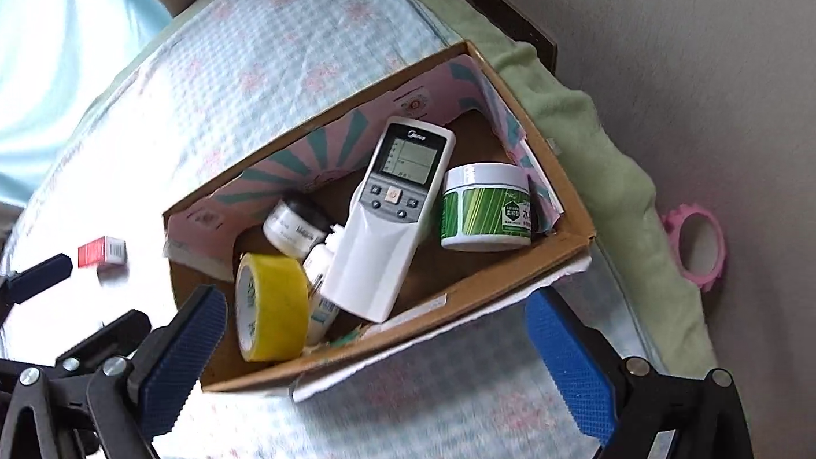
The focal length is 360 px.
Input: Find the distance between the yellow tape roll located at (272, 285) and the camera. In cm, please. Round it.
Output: 26 centimeters
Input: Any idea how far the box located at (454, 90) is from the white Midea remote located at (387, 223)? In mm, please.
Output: 125 millimeters
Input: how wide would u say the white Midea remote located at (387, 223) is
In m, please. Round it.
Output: 0.06 meters
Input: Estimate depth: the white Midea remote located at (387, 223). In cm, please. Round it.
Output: 26 centimeters
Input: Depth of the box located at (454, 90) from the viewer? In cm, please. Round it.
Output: 29 centimeters
